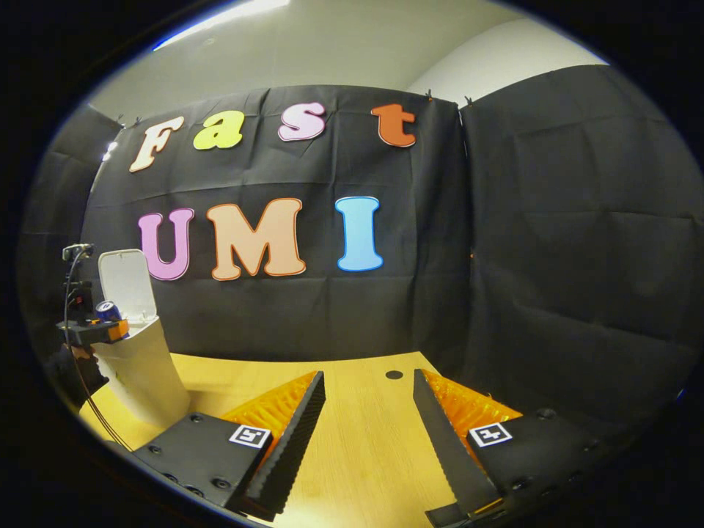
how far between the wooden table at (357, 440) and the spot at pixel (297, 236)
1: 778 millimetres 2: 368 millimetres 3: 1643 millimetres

1: 778 millimetres

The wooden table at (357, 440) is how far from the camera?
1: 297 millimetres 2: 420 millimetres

2: 420 millimetres

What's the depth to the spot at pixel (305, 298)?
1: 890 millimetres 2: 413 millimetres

1: 890 millimetres

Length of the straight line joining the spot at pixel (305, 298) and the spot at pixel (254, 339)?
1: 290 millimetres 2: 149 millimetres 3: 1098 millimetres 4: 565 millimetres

1: 290 millimetres

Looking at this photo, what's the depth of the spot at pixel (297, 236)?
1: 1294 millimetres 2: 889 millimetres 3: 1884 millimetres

2: 889 millimetres

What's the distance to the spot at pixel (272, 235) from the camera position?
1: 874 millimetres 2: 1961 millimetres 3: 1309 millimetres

1: 874 millimetres

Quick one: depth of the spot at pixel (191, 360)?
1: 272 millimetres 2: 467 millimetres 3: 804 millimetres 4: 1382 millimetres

3: 804 millimetres

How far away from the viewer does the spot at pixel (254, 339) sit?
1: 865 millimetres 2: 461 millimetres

1: 865 millimetres

